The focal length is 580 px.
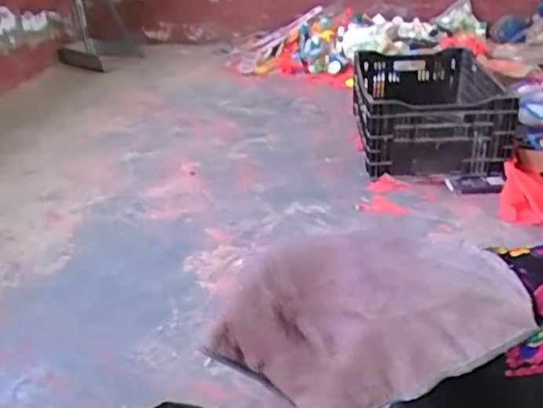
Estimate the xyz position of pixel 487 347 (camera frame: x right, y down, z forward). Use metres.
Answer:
(0.148, 0.099, 0.399)

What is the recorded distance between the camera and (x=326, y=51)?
8.991 ft

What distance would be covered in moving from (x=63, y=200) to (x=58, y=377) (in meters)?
0.766

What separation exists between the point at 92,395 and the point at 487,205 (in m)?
1.060

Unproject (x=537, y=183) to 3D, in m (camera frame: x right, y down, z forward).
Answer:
(0.717, -0.056, 1.571)

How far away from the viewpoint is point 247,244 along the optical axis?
4.604 feet

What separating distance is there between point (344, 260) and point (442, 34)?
2.515 metres

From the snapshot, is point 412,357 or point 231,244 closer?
point 412,357

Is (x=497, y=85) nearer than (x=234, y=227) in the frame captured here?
No

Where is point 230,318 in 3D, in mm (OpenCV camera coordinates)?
(-32, 88, 448)

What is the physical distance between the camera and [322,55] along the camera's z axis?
2.753 metres

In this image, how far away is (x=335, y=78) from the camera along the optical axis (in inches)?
100.68

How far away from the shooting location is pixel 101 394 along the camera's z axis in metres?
1.034

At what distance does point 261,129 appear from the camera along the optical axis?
2.135 metres

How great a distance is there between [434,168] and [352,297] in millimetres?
1259

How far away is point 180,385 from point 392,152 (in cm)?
88.2

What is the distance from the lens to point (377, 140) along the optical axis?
5.219 feet

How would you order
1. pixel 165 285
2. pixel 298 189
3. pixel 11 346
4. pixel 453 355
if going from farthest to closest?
pixel 298 189 > pixel 165 285 > pixel 11 346 > pixel 453 355

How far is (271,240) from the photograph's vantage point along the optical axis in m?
1.396

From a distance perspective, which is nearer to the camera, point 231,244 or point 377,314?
point 377,314

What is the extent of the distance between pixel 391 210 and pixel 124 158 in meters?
0.899

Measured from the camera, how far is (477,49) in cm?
223.8

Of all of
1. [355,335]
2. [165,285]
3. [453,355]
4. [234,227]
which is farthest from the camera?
[234,227]
